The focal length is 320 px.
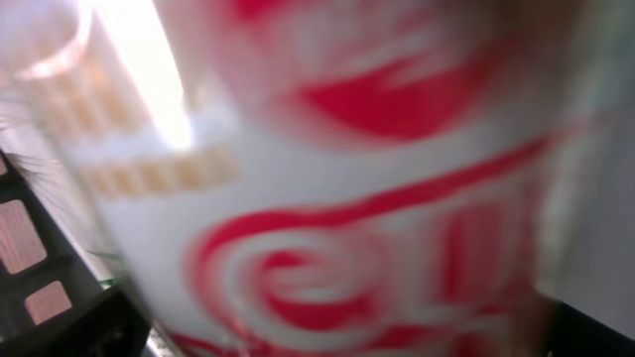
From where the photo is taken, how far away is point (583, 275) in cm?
11.5

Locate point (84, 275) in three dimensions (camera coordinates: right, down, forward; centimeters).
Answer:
(-10.1, 4.1, 13.7)

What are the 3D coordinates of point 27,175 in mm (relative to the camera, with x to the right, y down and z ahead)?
(-112, -2, 123)

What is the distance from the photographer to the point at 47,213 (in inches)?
5.03

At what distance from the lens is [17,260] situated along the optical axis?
11.8 cm

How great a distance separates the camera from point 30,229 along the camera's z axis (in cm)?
12.2

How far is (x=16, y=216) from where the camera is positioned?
0.391 ft

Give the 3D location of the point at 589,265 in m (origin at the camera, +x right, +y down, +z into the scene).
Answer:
(0.097, 0.031, 0.114)

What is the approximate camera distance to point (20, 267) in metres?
0.119

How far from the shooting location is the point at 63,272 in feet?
0.432

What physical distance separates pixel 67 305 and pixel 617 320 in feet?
0.690

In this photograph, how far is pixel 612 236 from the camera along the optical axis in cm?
10.8

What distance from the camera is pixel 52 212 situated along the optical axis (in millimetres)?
129
